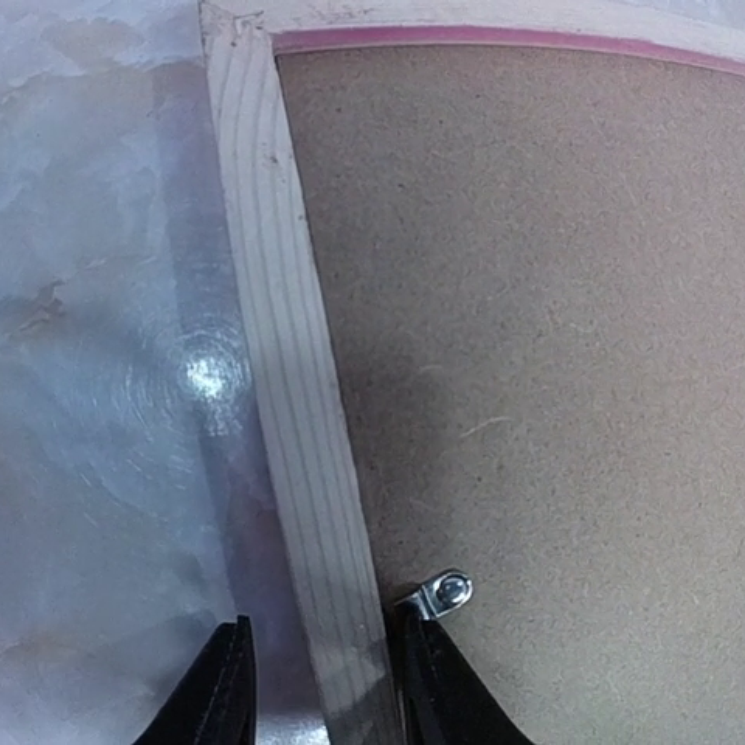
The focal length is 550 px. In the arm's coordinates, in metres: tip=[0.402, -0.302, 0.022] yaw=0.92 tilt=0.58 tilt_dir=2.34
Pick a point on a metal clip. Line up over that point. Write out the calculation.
Metal clip: pixel (444, 592)
Going straight down, the gripper lands at: (323, 631)
Gap right in the picture: about 0.026 m
Gap up in the picture: about 0.006 m
Picture right, in the arm's axes = (cos(yaw), sin(yaw)) = (cos(0.92), sin(0.92)) = (0.606, 0.796)
Picture up, in the arm's axes = (-sin(yaw), cos(yaw)) = (-0.796, 0.606)
Move = gap right * picture right + gap up * picture up = 0.026 * (0.606, 0.796) + 0.006 * (-0.796, 0.606) = (0.011, 0.024) m
New position = tip + move = (0.402, -0.302) + (0.011, 0.024) = (0.413, -0.278) m
Length of the move = sqrt(0.011^2 + 0.024^2) = 0.026 m
Lined up before the move (within 0.02 m)? 0.026 >= 0.02, so no
